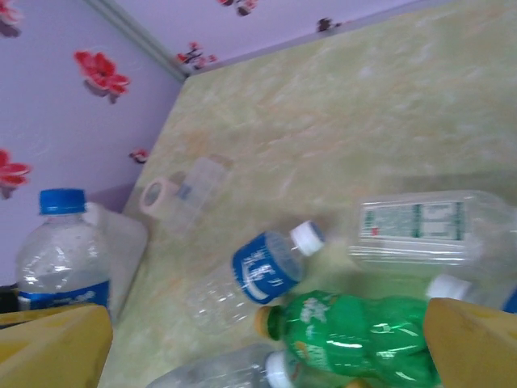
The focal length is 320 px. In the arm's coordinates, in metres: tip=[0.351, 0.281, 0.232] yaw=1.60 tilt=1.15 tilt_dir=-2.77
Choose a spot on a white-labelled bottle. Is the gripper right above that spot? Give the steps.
White-labelled bottle: at (428, 226)
Spot straight below the gripper: (416, 362)
Error right in the image ≈ 0.033 m
Error up in the image ≈ 0.083 m
Image right, in the arm's axes = (cos(yaw), sin(yaw)) = (cos(1.60), sin(1.60)) = (-0.029, 1.000)
Image up, in the arm's axes = (-sin(yaw), cos(yaw)) = (-1.000, -0.029)
Move = error right * image right + error up * image up = 0.033 * (-0.029, 1.000) + 0.083 * (-1.000, -0.029) = (-0.084, 0.031) m
Goal = tip + move = (0.351, 0.281) + (-0.084, 0.031) = (0.267, 0.312) m
Distance to move = sqrt((-0.084)^2 + 0.031^2) = 0.090 m
Lined up (within 0.02 m)? 0.090 >= 0.02, so no
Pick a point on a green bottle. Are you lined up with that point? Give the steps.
Green bottle: at (355, 339)
Spot straight below the gripper: (416, 362)
Error right in the image ≈ -0.036 m
Error up in the image ≈ 0.017 m
Image right, in the arm's axes = (cos(yaw), sin(yaw)) = (cos(1.60), sin(1.60)) = (-0.029, 1.000)
Image up, in the arm's axes = (-sin(yaw), cos(yaw)) = (-1.000, -0.029)
Move = error right * image right + error up * image up = -0.036 * (-0.029, 1.000) + 0.017 * (-1.000, -0.029) = (-0.016, -0.036) m
Goal = tip + move = (0.351, 0.281) + (-0.016, -0.036) = (0.335, 0.245) m
Distance to move = sqrt((-0.016)^2 + (-0.036)^2) = 0.039 m
Lined up (within 0.02 m)? 0.039 >= 0.02, so no
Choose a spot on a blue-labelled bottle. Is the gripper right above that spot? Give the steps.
Blue-labelled bottle: at (258, 271)
Spot straight below the gripper: (416, 362)
Error right in the image ≈ -0.118 m
Error up in the image ≈ 0.086 m
Image right, in the arm's axes = (cos(yaw), sin(yaw)) = (cos(1.60), sin(1.60)) = (-0.029, 1.000)
Image up, in the arm's axes = (-sin(yaw), cos(yaw)) = (-1.000, -0.029)
Move = error right * image right + error up * image up = -0.118 * (-0.029, 1.000) + 0.086 * (-1.000, -0.029) = (-0.083, -0.120) m
Goal = tip + move = (0.351, 0.281) + (-0.083, -0.120) = (0.268, 0.161) m
Distance to move = sqrt((-0.083)^2 + (-0.120)^2) = 0.146 m
Lined up (within 0.02 m)? 0.146 >= 0.02, so no
